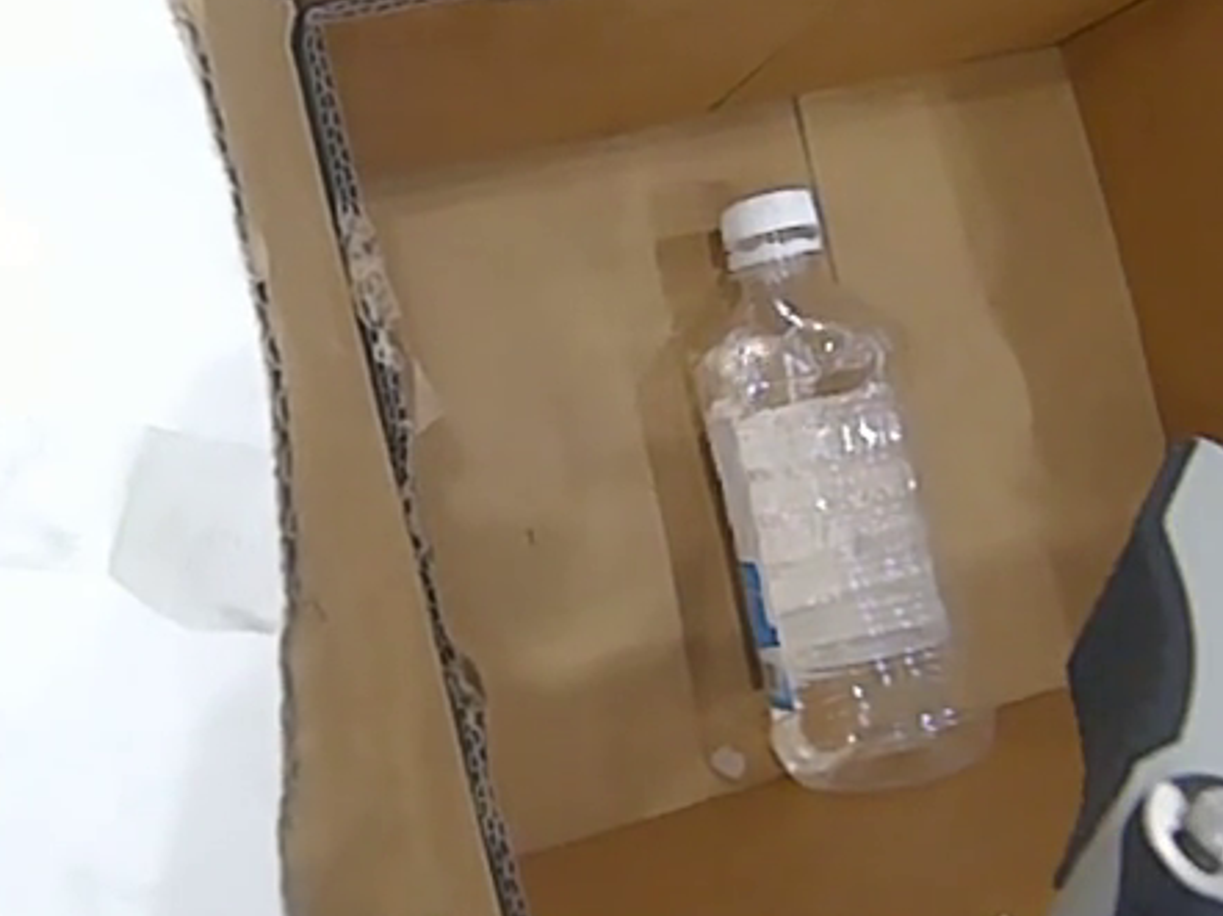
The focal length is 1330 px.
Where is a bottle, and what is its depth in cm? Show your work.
Pixel: (837, 585)
Edge pixels: (726, 517), (911, 468)
Size in the image = sqrt((911 - 726)^2 + (517 - 468)^2) = 191 px
Physical size: about 5.9 cm
Distance = focal length * physical size / size in the image = 1330 * 5.9 / 191 = 41.1 cm
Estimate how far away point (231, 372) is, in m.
0.417
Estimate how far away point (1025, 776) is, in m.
0.384
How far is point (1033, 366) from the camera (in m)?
0.469
